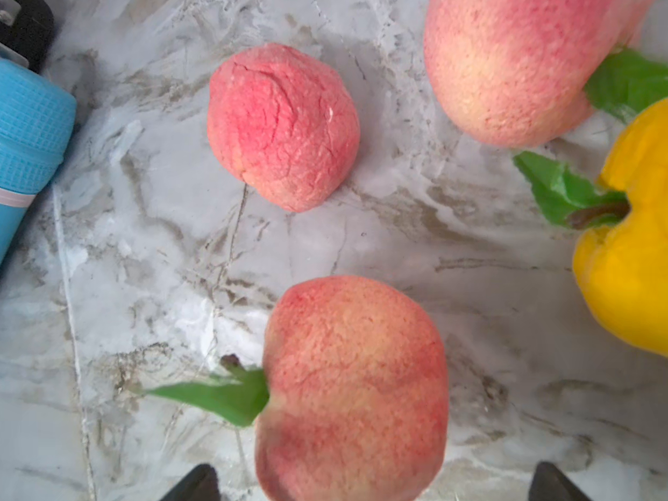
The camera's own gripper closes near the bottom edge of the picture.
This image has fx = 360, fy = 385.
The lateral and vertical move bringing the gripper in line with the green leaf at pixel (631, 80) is 7.6 cm right and 8.8 cm up.
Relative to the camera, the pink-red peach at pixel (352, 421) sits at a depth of 9.3 cm.
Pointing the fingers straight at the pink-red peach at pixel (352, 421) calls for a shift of 0.6 cm left and 1.6 cm up.
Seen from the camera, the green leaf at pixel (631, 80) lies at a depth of 10.9 cm.
